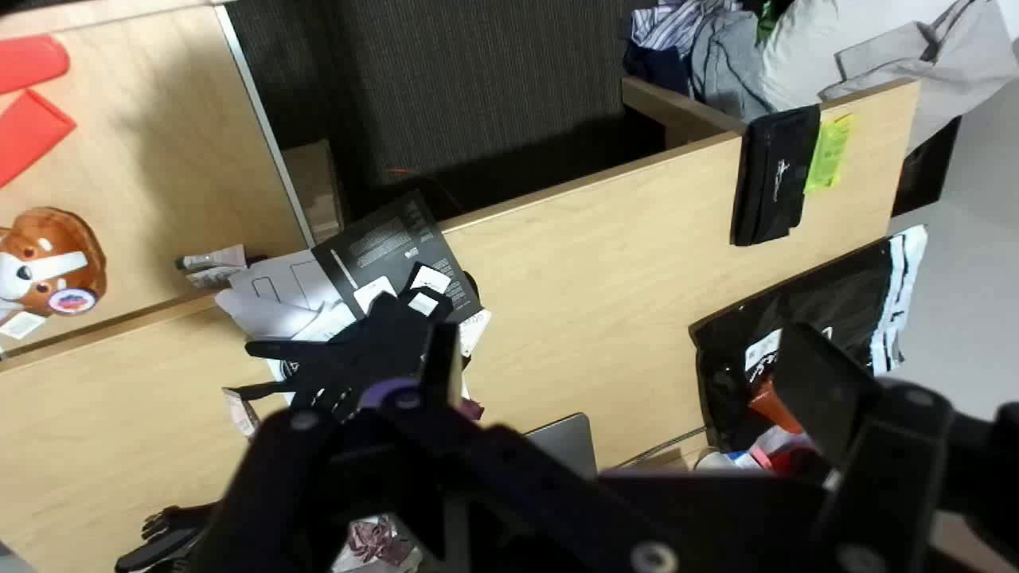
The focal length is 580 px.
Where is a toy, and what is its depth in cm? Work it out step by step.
Pixel: (55, 262)
Endpoints: (53, 207), (53, 314)
Apparent span = 314 - 207 = 107 px
True span: about 10.3 cm
Depth = focal length * true span / apparent span = 580 * 10.3 / 107 = 55.8 cm
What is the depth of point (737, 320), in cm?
85.4
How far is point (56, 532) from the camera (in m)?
0.696
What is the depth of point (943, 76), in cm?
110.0
